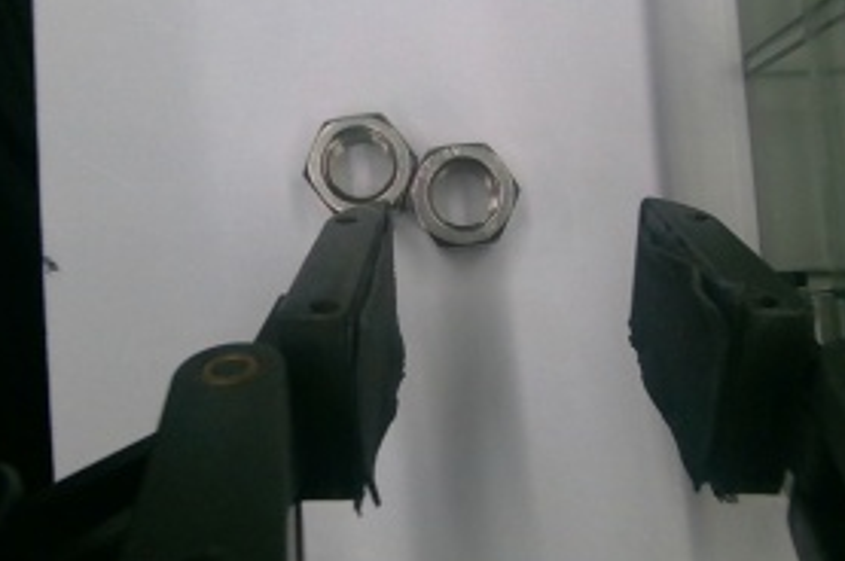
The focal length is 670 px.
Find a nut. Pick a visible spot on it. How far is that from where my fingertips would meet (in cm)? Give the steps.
Where the fingertips would meet: pixel (511, 248), depth ≈ 11.2 cm
Nut: pixel (453, 233), depth ≈ 13.5 cm
Forward = object depth - fingertip depth = 13.5 - 11.2 = 2.3 cm
Right of the fingertips ≈ -1.0 cm
Down from the fingertips ≈ -0.2 cm
Total distance = √(forward² + right² + down²) = √(2.3² + (-1.0)² + (-0.2)²) = 2.5 cm
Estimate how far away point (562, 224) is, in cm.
14.8
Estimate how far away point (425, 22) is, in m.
0.15
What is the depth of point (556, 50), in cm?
15.0
